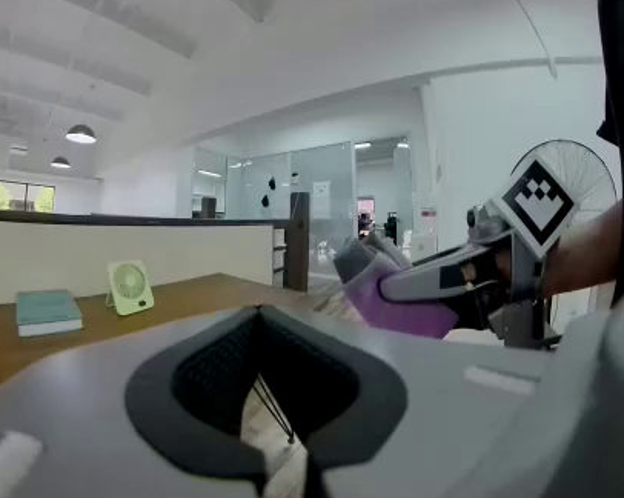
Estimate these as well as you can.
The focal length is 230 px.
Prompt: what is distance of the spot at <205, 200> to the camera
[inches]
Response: 106.6 inches

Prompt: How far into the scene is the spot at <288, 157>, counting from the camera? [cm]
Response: 420.8 centimeters

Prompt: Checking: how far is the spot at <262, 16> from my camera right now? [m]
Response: 1.962 meters

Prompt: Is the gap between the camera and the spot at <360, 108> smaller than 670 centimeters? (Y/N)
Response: Y

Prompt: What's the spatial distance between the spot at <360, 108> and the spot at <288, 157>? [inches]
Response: 63.8 inches

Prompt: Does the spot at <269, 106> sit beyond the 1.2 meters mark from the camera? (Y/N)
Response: Y

